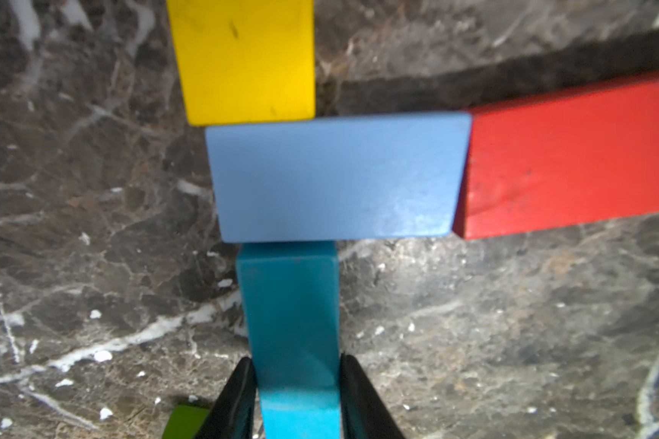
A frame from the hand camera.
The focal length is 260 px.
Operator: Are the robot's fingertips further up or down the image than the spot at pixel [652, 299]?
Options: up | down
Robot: down
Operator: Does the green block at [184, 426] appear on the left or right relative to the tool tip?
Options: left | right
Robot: left
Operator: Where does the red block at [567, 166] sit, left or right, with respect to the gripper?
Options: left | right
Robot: right
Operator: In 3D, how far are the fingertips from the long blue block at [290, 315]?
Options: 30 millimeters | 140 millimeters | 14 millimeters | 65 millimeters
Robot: 30 millimeters
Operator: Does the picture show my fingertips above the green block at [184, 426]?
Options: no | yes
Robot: yes
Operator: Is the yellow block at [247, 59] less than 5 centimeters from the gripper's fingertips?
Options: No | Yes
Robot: No
